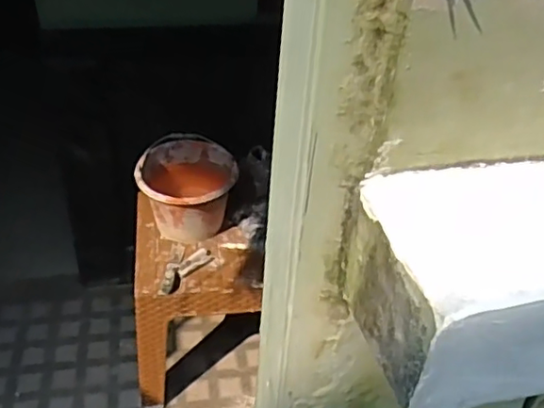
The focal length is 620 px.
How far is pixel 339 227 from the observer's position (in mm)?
346

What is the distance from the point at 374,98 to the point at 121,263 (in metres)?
1.929

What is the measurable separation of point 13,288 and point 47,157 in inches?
18.00

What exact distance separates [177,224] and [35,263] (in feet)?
2.361

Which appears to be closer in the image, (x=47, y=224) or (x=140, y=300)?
(x=140, y=300)

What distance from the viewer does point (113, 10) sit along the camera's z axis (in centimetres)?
165.2

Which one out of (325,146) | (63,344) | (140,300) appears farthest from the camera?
(63,344)

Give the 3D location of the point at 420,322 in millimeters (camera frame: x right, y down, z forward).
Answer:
(66, 53, 275)

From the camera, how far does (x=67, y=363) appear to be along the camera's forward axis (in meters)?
1.941

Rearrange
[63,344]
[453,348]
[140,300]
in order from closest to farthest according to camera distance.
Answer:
[453,348], [140,300], [63,344]

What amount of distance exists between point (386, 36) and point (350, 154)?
6.3 cm

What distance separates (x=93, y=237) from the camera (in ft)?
6.859

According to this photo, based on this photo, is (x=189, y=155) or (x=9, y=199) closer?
(x=189, y=155)

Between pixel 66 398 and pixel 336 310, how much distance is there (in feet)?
5.404

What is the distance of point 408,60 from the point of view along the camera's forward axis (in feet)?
0.941

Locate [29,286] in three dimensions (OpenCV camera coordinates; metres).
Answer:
(-0.822, 0.281, 2.072)

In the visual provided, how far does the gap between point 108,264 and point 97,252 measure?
0.189ft

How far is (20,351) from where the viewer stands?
1967 millimetres

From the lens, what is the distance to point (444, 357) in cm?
27.4

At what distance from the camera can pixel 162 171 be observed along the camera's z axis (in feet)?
5.815

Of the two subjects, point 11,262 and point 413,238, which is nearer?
point 413,238

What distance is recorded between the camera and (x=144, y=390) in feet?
5.673

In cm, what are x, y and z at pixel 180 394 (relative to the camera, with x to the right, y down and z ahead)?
(-27.5, 57.2, 184.6)
